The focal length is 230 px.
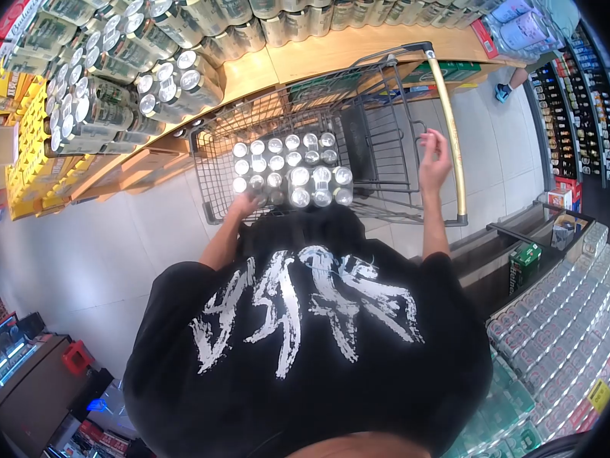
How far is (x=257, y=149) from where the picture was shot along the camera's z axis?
0.800m

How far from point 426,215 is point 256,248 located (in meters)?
0.376

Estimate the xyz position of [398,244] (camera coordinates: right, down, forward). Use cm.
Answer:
(59.2, 9.8, 139.2)

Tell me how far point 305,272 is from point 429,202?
31.5 cm

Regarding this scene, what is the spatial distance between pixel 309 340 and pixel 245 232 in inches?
16.20

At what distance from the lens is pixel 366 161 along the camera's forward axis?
748 millimetres

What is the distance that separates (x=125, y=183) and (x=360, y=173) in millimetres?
1132

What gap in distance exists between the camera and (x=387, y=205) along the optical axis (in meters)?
1.420

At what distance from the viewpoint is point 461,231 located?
1.419 metres

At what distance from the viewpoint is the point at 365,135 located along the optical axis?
2.305 ft

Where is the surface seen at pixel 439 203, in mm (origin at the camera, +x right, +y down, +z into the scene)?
(291, -55, 444)

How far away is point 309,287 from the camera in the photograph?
0.299m

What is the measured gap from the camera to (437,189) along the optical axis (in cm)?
43.9

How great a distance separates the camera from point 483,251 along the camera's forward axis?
1258mm

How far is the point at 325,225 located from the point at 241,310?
0.284 meters

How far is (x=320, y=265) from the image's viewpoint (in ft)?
1.172

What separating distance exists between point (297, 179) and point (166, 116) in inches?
16.75

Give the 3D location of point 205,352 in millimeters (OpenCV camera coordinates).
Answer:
(-104, 131, 207)
